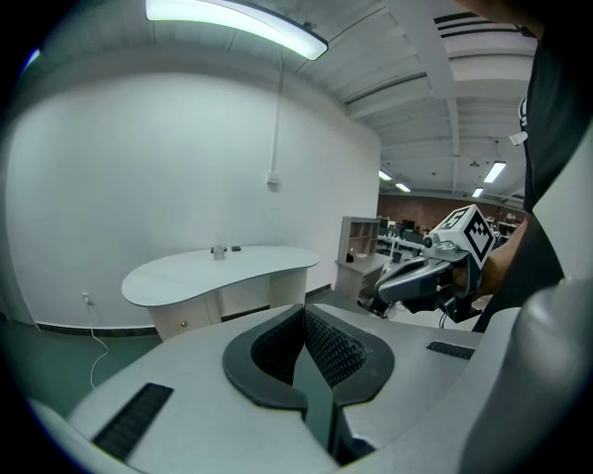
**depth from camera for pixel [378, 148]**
2.02 m

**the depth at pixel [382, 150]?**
2.58 m

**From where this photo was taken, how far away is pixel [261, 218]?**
1.19 m

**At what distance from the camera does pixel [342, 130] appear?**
1.48 m

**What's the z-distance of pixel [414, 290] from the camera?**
0.15 m

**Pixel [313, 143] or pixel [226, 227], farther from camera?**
pixel [313, 143]

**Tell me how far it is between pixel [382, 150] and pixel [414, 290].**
3.60 m

